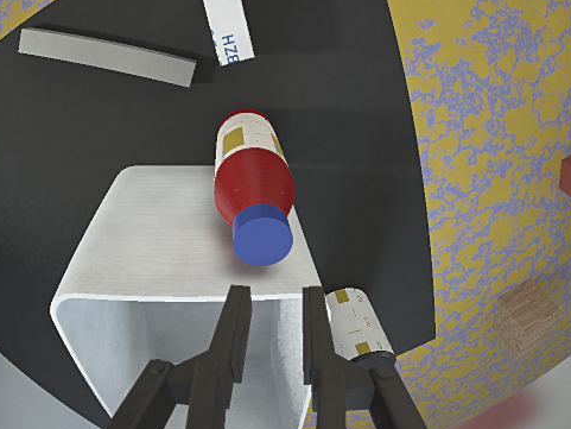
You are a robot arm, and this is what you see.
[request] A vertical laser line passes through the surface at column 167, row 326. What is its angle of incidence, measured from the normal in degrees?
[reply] 0°
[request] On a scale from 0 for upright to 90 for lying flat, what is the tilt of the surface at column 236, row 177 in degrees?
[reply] 21°
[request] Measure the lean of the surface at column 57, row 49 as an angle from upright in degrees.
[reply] 90°
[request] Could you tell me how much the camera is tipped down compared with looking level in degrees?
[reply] 57°
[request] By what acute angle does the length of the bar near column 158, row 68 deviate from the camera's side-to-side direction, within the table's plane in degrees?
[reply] 18°
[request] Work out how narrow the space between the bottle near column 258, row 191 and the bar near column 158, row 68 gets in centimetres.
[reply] 4.2 cm
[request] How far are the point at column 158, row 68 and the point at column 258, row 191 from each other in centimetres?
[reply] 14.9 cm
